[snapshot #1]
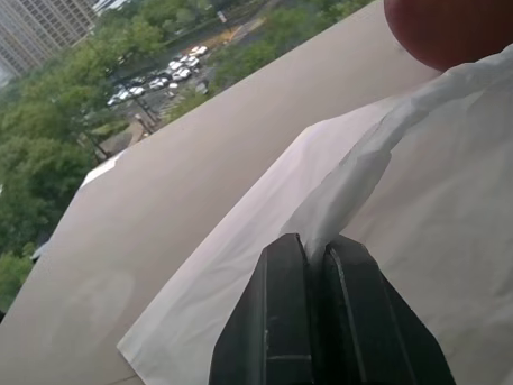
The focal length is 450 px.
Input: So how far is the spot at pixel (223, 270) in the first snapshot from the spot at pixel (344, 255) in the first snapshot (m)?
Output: roughly 0.190 m
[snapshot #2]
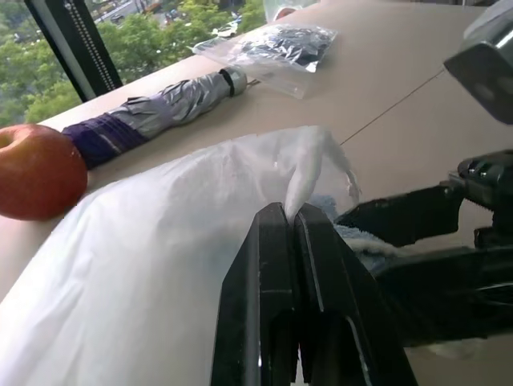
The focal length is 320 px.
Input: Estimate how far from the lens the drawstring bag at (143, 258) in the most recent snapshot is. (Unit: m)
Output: roughly 0.103 m
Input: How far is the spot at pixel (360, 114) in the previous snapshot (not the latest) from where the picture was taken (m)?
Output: roughly 0.302 m
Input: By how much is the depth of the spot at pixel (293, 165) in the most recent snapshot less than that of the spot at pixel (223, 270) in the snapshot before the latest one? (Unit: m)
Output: 0.153 m
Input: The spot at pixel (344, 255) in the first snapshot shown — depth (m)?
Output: roughly 0.078 m
